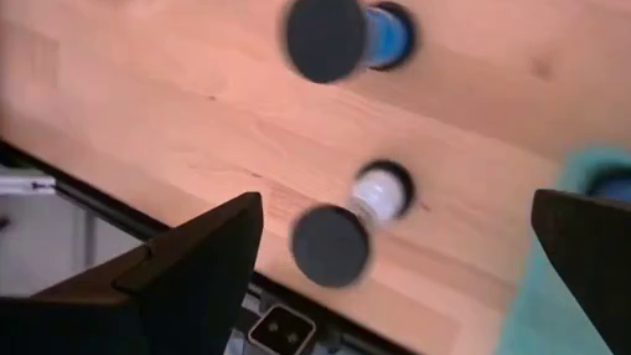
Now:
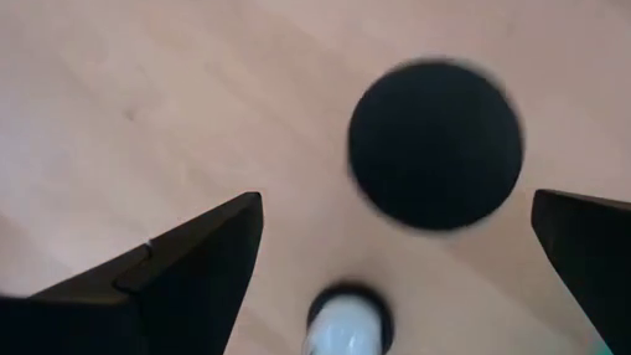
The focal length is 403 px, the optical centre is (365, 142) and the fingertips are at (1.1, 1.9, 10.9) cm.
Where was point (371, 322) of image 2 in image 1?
[395, 184]
